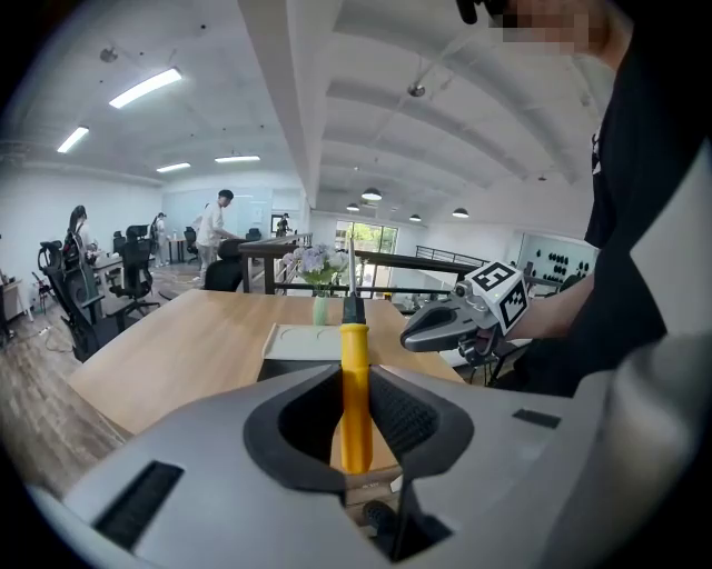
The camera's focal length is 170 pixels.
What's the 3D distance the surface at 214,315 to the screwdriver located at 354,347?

0.77 m.

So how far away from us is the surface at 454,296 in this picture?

0.25 m.

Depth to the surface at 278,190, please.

4.27 m.

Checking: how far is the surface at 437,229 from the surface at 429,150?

3.33 m.

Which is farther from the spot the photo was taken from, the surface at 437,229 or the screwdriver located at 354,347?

The surface at 437,229.

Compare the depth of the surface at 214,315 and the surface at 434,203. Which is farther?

The surface at 434,203.

